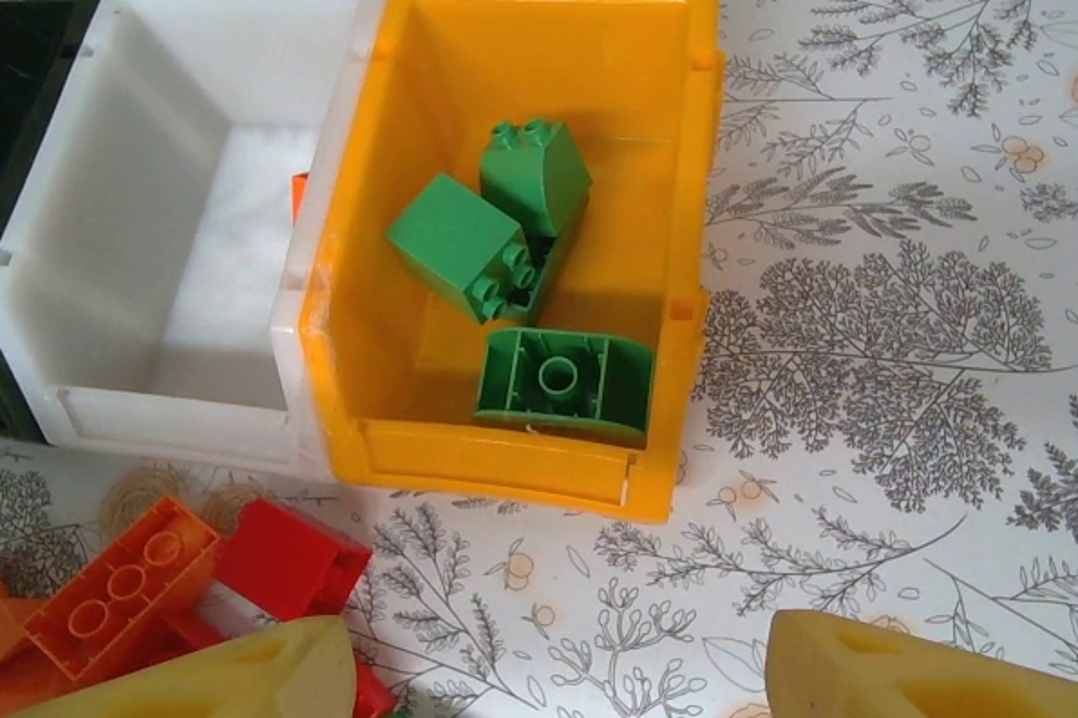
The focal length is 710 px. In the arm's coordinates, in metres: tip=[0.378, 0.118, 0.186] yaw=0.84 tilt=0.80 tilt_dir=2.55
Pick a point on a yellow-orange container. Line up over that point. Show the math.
Yellow-orange container: pixel (512, 460)
Where the gripper would land: (625, 641)
Offset right in the image ≈ -0.032 m
Offset up in the image ≈ 0.057 m
Image right, in the arm's axes = (cos(yaw), sin(yaw)) = (cos(0.84), sin(0.84)) = (0.667, 0.745)
Image up, in the arm's axes = (-sin(yaw), cos(yaw)) = (-0.745, 0.667)
Move = offset right * image right + offset up * image up = -0.032 * (0.667, 0.745) + 0.057 * (-0.745, 0.667) = (-0.064, 0.014) m
New position = tip + move = (0.378, 0.118) + (-0.064, 0.014) = (0.314, 0.132) m
Distance to move = sqrt((-0.064)^2 + 0.014^2) = 0.066 m
Lined up to begin with (within 0.02 m)? 0.066 >= 0.02, so no
